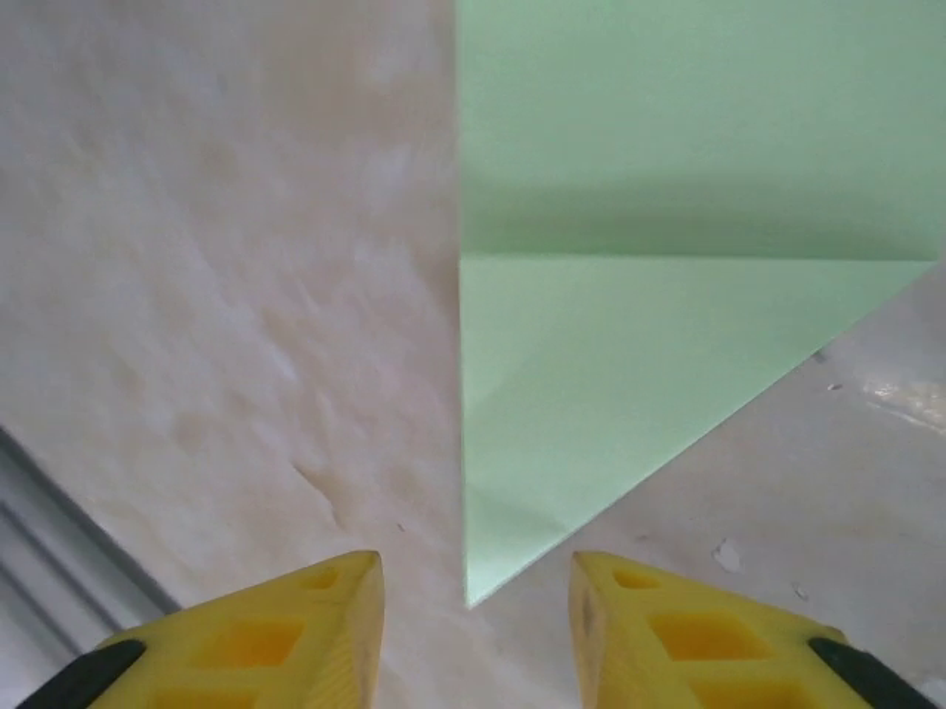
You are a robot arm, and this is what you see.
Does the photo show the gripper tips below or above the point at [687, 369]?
below

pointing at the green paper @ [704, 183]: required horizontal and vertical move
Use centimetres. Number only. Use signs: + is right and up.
(+5.1, +5.2)

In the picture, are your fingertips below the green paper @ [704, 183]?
yes

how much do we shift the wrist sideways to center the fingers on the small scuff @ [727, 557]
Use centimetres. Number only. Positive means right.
+5.9

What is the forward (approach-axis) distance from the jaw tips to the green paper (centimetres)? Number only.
6.3

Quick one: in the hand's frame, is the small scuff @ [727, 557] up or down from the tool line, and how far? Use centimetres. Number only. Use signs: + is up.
-2.8

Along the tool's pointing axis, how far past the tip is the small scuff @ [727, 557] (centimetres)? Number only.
3.3

